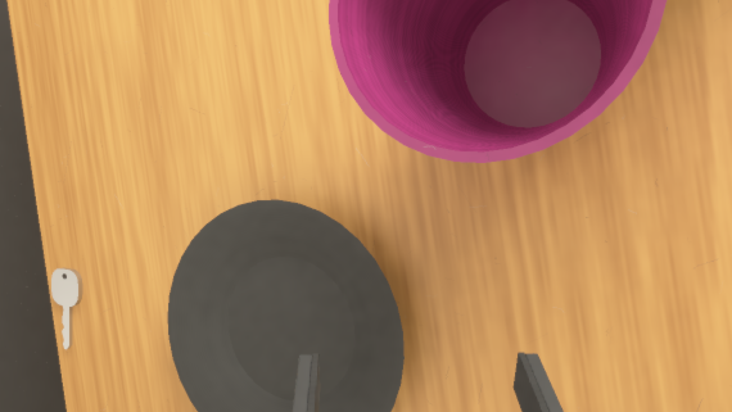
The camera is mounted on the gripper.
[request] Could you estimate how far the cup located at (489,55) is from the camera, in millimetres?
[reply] 260 mm or so.
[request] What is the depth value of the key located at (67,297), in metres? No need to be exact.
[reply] Roughly 0.37 m.
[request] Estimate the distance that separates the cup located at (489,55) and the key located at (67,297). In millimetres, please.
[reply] roughly 301 mm
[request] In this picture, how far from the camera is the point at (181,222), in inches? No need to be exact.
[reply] The point at (181,222) sits about 13 in away.
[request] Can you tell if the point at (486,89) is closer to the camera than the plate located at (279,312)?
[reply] Yes.
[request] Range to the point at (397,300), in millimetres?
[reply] Estimated at 289 mm.
